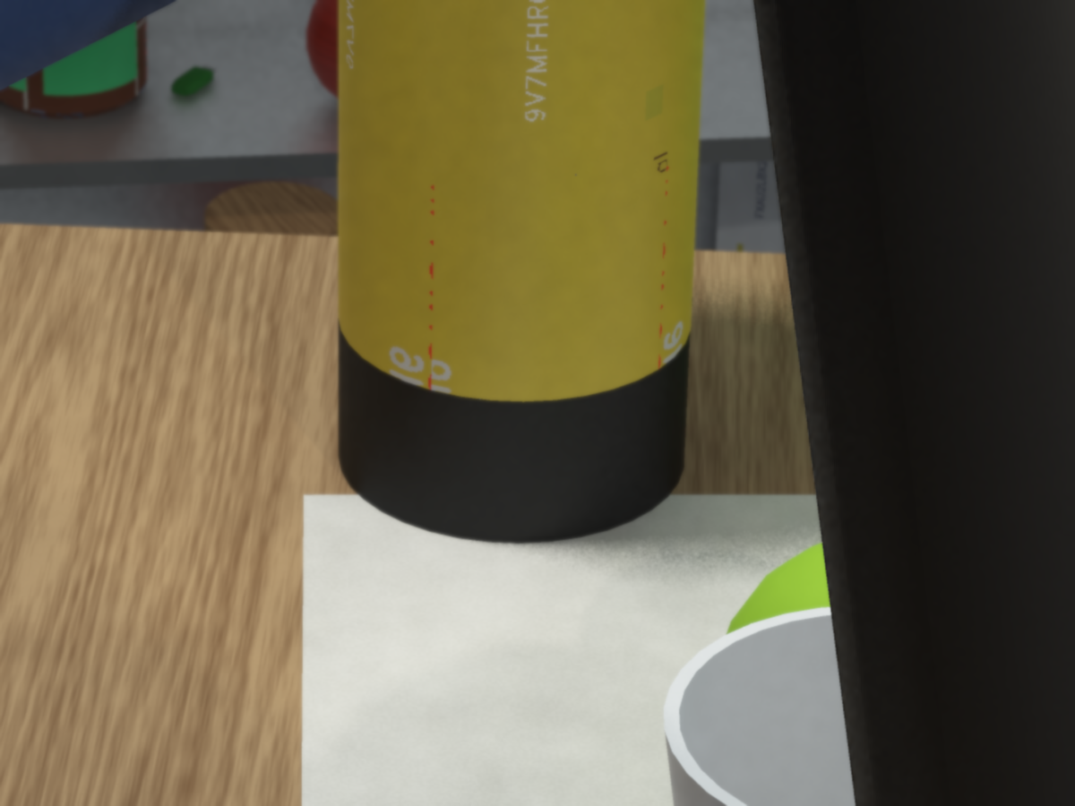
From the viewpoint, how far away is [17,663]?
1080 millimetres

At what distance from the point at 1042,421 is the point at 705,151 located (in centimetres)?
188.7

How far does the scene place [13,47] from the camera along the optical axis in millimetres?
695

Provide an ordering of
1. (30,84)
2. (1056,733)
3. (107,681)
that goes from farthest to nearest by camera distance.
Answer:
(30,84) > (107,681) > (1056,733)

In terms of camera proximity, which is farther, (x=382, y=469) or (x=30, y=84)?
(x=30, y=84)

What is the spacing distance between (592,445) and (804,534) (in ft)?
0.19

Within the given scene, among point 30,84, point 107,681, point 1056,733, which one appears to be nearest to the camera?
point 1056,733

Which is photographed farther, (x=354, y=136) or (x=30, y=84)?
(x=30, y=84)

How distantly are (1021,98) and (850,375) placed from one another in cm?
5.4

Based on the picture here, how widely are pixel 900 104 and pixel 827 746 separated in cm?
34.5

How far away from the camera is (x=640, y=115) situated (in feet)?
3.57

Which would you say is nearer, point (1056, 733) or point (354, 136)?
point (1056, 733)

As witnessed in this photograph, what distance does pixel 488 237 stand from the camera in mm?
1092

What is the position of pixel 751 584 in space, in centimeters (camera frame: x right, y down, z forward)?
(5.2, 4.4, 111.8)

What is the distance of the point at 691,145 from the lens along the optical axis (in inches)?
43.76

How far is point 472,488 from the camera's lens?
44.33 inches

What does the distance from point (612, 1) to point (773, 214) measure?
1.57 metres

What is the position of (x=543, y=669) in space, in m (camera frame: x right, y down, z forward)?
(0.001, 0.063, 1.082)

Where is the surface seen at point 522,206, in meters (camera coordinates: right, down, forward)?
(-0.003, -0.046, 1.087)

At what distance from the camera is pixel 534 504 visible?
44.38 inches

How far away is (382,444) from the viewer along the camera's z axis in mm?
1135

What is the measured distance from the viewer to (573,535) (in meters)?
1.13
